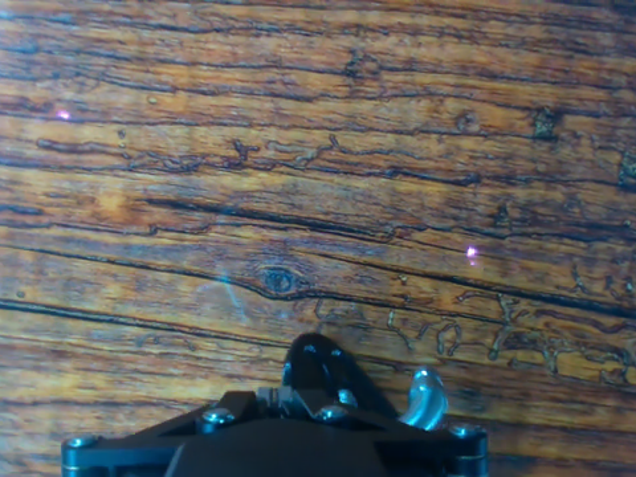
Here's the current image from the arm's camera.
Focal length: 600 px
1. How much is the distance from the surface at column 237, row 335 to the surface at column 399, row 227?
0.148 metres.
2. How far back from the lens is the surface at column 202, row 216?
0.439 metres.
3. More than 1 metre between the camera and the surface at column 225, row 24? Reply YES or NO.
NO.
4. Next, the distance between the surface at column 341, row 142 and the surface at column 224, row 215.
0.103 metres.
